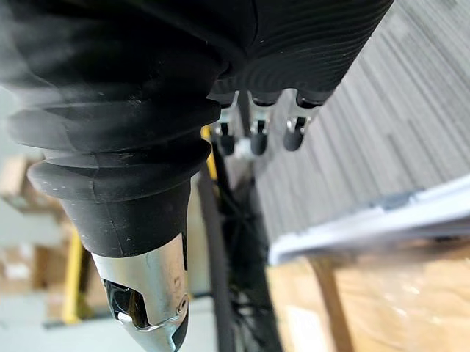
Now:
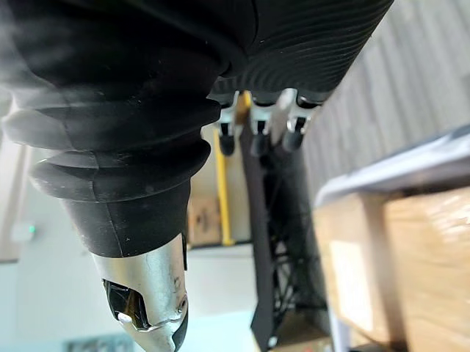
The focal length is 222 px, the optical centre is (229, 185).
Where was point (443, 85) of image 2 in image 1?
[371, 142]
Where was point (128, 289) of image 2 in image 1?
on the gripper
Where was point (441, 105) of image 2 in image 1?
[372, 158]
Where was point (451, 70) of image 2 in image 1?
[376, 129]
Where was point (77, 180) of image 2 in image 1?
on the gripper
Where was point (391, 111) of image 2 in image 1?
[331, 162]
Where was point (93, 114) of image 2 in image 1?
on the gripper
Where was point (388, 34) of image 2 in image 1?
hidden
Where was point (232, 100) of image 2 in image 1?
on the gripper
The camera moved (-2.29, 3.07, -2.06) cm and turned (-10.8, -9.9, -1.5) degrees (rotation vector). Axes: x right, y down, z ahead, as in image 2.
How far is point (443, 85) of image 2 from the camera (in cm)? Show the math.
In image 1: (371, 142)
Lens distortion: small
Without the rotation = (371, 142) rotated by (10.8, 9.9, 1.5) degrees = (446, 91)
Disparity in y = 91 − 85 = 6 px, too small to triangulate
Depth by eye ≈ 61.9 cm
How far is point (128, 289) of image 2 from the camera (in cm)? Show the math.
In image 1: it moves with the camera, so can't triangulate
Depth by eye ≈ 7.9 cm
